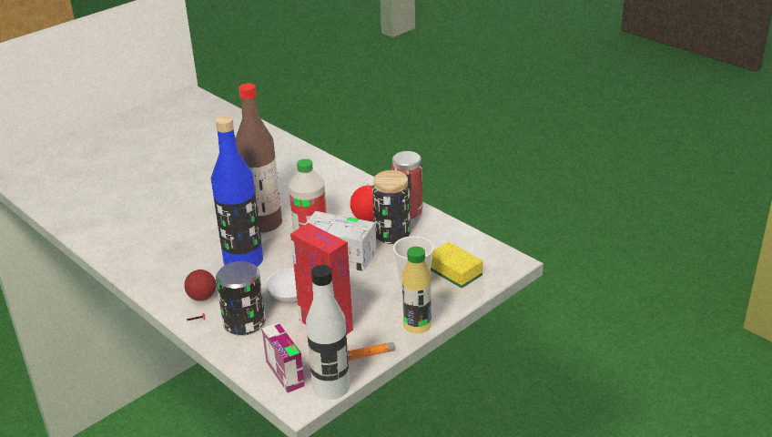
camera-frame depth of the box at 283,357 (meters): 1.49
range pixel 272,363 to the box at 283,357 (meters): 0.07
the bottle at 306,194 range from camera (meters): 1.83
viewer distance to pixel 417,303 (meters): 1.61
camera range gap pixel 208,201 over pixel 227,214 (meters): 0.28
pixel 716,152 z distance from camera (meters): 3.88
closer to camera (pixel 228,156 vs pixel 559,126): pixel 228,156
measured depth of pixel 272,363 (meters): 1.56
